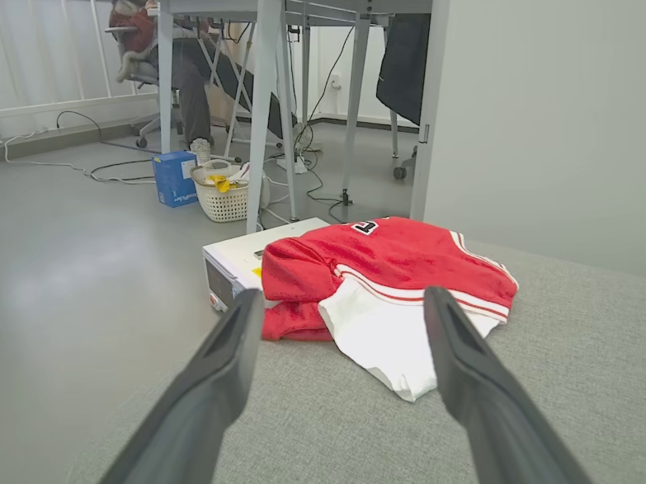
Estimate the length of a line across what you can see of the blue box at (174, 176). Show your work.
Real span: about 19.0 cm
Endpoints: (173, 152), (176, 206)
Apparent span = sqrt((176 - 173)^2 + (206 - 152)^2) = 54 px
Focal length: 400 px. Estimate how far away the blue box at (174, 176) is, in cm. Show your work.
Distance = focal length * real span / apparent span = 400 * 19.0 / 54 = 140.7 cm
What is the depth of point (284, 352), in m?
0.32
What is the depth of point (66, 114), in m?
2.24
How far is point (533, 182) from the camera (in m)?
0.64
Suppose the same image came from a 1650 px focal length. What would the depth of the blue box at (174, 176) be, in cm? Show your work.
Distance = focal length * real span / apparent span = 1650 * 19.0 / 54 = 580.6 cm
